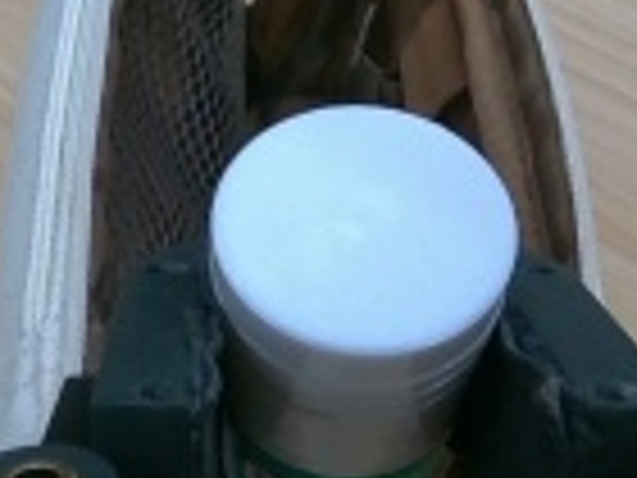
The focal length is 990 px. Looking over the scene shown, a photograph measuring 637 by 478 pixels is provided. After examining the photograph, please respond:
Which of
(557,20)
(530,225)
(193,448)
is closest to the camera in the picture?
(193,448)

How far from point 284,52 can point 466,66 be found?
4.32 inches

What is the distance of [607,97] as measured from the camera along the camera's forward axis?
1.060 feet

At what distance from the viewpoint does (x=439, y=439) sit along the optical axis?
9.5cm

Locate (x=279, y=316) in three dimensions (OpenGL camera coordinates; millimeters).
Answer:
(-3, -6, -80)

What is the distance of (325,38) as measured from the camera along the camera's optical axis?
0.942 ft

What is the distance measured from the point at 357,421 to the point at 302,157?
24 millimetres

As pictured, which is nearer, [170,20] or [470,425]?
[470,425]

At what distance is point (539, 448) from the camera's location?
0.080 metres

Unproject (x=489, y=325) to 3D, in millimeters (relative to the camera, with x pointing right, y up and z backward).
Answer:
(14, -7, -85)

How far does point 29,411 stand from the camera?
9.8cm

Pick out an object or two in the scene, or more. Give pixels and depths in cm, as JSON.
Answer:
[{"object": "tube", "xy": [348, 380], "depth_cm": 8.2}]

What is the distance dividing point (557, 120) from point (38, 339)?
0.090 m

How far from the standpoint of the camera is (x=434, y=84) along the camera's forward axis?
20.2 centimetres

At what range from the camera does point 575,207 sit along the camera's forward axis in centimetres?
15.3

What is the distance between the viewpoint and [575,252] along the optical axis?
0.148m

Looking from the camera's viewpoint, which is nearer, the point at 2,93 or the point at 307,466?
the point at 307,466
